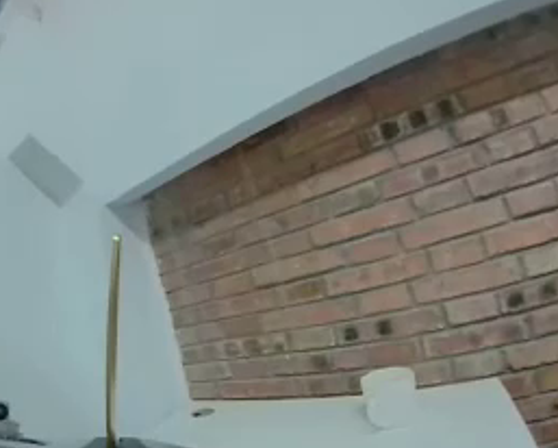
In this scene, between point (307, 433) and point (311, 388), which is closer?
point (307, 433)

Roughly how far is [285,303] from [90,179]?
2.165 feet

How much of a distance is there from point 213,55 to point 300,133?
0.28 meters

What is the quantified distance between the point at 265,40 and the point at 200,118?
0.756ft

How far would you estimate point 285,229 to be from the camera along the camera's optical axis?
2.843 ft

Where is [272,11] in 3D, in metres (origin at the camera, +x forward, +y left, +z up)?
(0.737, -0.018, 0.476)

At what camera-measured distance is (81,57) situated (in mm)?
951

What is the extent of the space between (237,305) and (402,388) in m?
0.47

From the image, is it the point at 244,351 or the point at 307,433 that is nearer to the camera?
the point at 307,433

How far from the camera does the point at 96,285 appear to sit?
2.611 ft

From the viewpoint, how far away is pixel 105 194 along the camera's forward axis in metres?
0.88

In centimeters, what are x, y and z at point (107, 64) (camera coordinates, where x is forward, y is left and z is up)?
(90.0, 48.0, 52.2)

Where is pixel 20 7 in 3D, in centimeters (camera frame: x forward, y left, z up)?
(95.2, 89.8, 94.1)

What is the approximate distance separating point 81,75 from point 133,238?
1.948 ft

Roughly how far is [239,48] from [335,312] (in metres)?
0.64

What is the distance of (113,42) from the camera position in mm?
897

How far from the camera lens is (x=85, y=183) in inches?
33.83

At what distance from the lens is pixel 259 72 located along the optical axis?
2.432 ft

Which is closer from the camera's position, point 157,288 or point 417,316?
point 417,316

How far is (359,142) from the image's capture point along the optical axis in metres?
0.82

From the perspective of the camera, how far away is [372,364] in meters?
0.77
